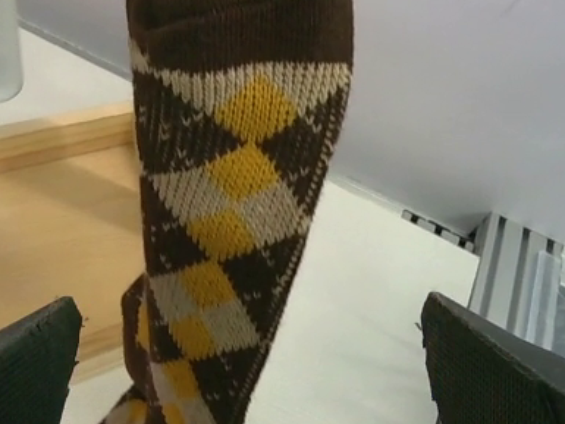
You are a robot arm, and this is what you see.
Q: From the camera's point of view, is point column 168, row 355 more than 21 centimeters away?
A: Nope
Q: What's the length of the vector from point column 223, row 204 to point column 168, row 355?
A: 4.8 centimeters
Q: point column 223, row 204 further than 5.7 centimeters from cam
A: Yep
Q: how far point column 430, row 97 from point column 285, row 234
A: 51.0 centimeters
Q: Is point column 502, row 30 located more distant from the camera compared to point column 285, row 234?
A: Yep
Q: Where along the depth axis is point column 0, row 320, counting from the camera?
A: 45.2 centimeters
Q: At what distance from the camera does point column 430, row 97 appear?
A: 59.8 centimeters
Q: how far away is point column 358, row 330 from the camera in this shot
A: 54.0 centimeters
